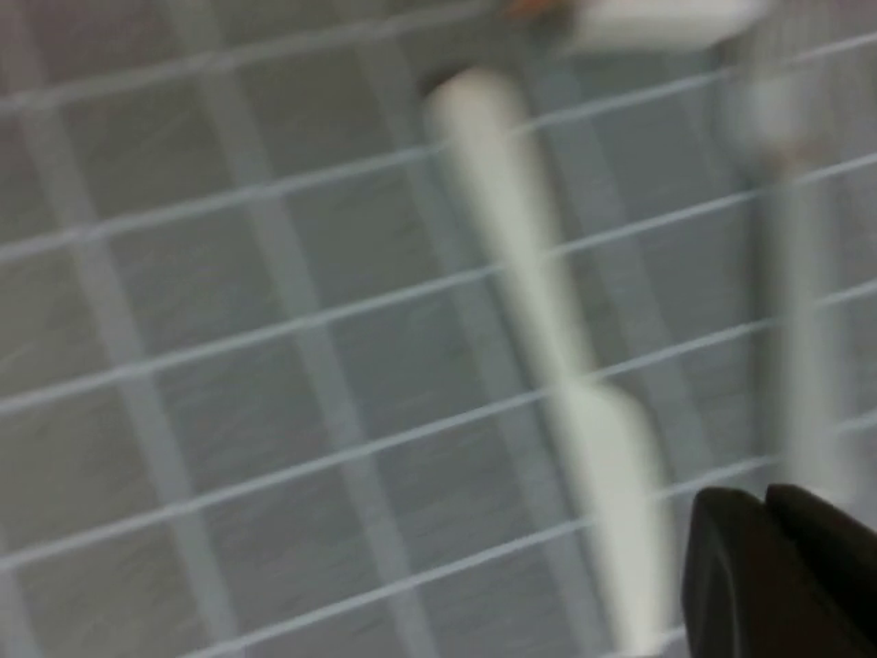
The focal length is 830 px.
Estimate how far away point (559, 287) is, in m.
0.26
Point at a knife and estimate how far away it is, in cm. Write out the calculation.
Location: (548, 343)
Opposite edges: (469, 71), (666, 631)
Size in pixels = √((666 − 469)² + (631 − 71)²) = 594 px
Real size ≈ 18.2 cm
Distance = focal length × real size / size in pixels = 830 × 18.2 / 594 = 25.4 cm
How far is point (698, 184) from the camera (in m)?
0.27
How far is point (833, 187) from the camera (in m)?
0.28
